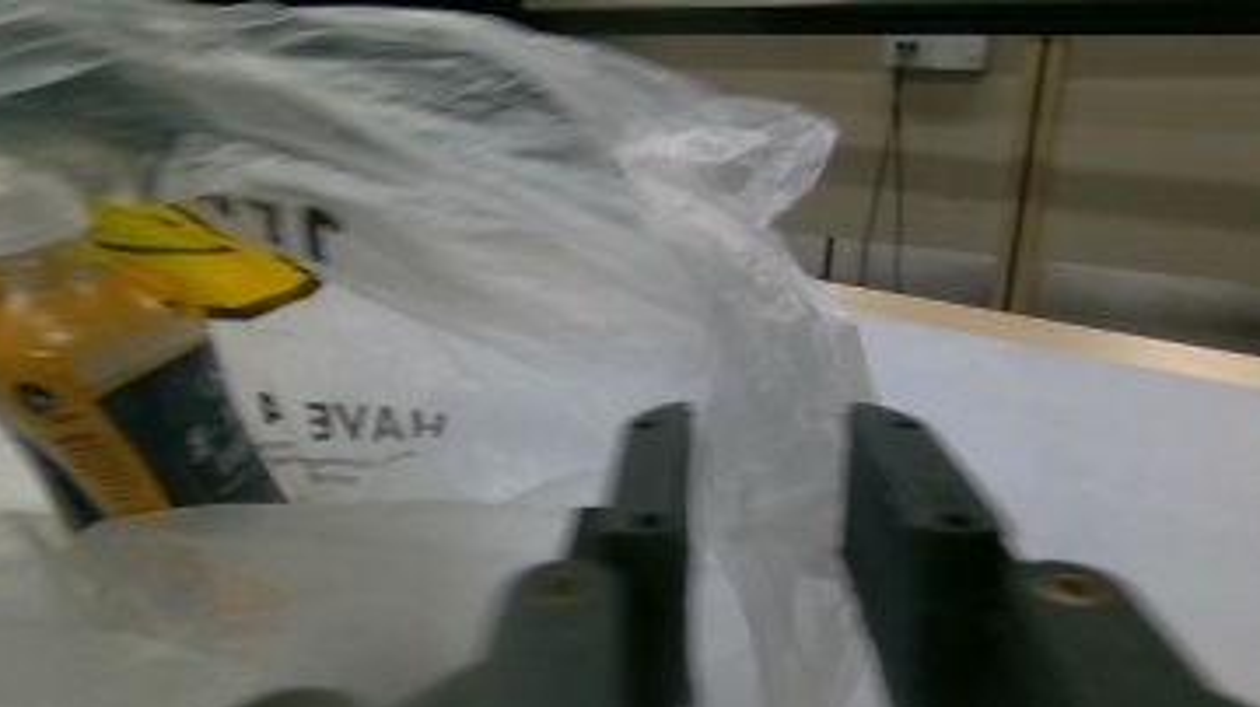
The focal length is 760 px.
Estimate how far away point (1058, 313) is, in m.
1.601
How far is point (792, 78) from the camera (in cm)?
145.9
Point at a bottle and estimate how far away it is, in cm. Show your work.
Location: (85, 383)
Endpoints: (14, 184), (152, 510)
Apparent span = √((152 − 14)² + (510 − 184)²) = 354 px
Physical span ≈ 10.1 cm
Distance from the camera = focal length × physical span ÷ apparent span = 760 × 10.1 ÷ 354 = 21.7 cm
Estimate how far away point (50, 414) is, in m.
0.217
